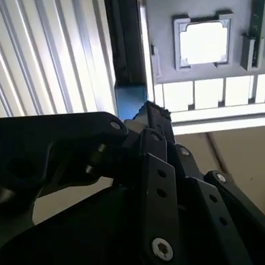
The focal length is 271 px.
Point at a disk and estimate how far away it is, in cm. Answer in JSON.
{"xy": [129, 99], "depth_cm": 17.2}
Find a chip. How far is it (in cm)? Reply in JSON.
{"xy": [202, 42], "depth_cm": 28.6}
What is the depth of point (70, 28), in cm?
29.9
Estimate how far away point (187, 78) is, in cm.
32.2
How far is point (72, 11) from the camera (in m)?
0.289
